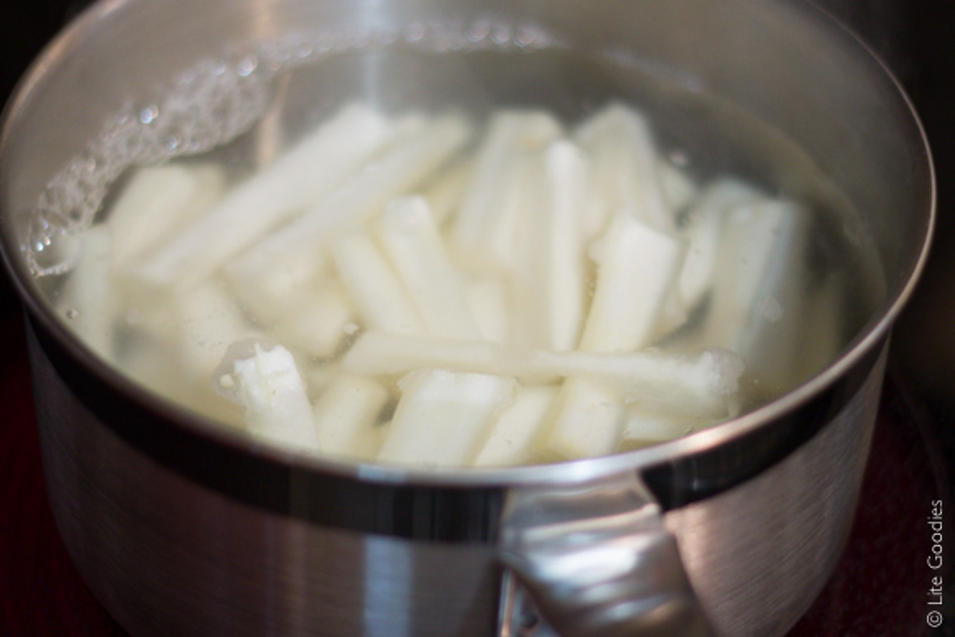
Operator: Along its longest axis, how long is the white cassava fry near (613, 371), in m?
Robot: Roughly 0.072m.
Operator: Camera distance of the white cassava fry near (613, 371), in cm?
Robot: 28.2cm from the camera.
